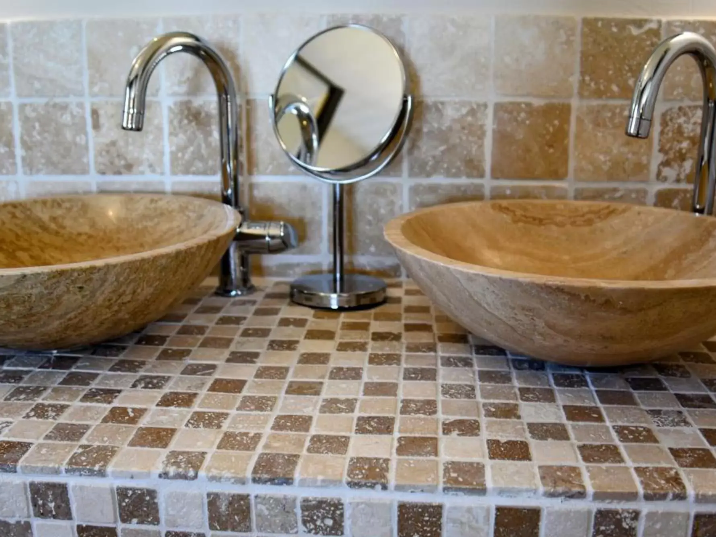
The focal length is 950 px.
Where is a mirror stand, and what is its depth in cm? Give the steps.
Pixel: (341, 137)
Endpoints: (337, 309), (344, 27)
Span in the image = √((344 - 337)² + (309 - 27)²) = 282 px
Actual span ≈ 35.0 cm
Distance = focal length × actual span / span in the image = 950 × 35.0 / 282 = 117.9 cm
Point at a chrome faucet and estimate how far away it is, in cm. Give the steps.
Pixel: (226, 147)
Endpoints: (161, 36), (252, 290)
Span in the image = √((252 - 161)² + (290 - 36)²) = 270 px
Actual span ≈ 33.1 cm
Distance = focal length × actual span / span in the image = 950 × 33.1 / 270 = 116.5 cm
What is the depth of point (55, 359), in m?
0.988
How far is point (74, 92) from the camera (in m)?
1.230
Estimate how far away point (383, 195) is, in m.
1.221
